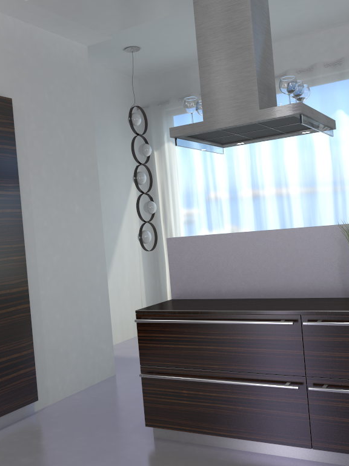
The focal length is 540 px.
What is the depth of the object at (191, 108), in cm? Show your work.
Edge pixels: (195, 96), (191, 122)
Physical span ≈ 19.7 cm
Apparent span = √((195 - 191)² + (122 - 96)²) = 26 px
Distance = focal length × physical span / apparent span = 540 × 19.7 / 26 = 409.2 cm
